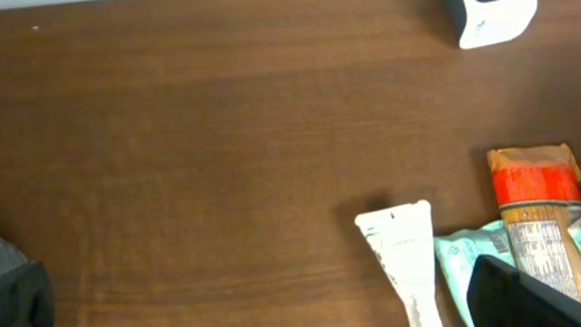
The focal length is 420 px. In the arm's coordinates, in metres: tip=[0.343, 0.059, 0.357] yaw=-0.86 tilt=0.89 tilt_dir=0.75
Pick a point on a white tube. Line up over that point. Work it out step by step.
White tube: pixel (396, 228)
Spot straight below the gripper: (279, 318)
Offset right in the picture ~ 0.121 m
Offset up in the picture ~ 0.085 m
Picture right, in the arm's axes = (cos(yaw), sin(yaw)) = (cos(-0.86), sin(-0.86)) = (0.652, -0.758)
Picture up, in the arm's axes = (-sin(yaw), cos(yaw)) = (0.758, 0.652)
Move = offset right * picture right + offset up * picture up = 0.121 * (0.652, -0.758) + 0.085 * (0.758, 0.652) = (0.143, -0.036) m
New position = tip + move = (0.343, 0.059) + (0.143, -0.036) = (0.486, 0.023) m
Distance to move = sqrt(0.143**2 + (-0.036)**2) = 0.147 m
Lined up before the move (within 0.02 m)? 0.147 >= 0.02, so no
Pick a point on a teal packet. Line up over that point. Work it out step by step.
Teal packet: pixel (460, 248)
Spot straight below the gripper: (279, 318)
Offset right in the picture ~ 0.185 m
Offset up in the picture ~ 0.066 m
Picture right, in the arm's axes = (cos(yaw), sin(yaw)) = (cos(-0.86), sin(-0.86)) = (0.652, -0.758)
Picture up, in the arm's axes = (-sin(yaw), cos(yaw)) = (0.758, 0.652)
Move = offset right * picture right + offset up * picture up = 0.185 * (0.652, -0.758) + 0.066 * (0.758, 0.652) = (0.171, -0.097) m
New position = tip + move = (0.343, 0.059) + (0.171, -0.097) = (0.514, -0.038) m
Distance to move = sqrt(0.171**2 + (-0.097)**2) = 0.197 m
Lined up before the move (within 0.02 m)? 0.197 >= 0.02, so no
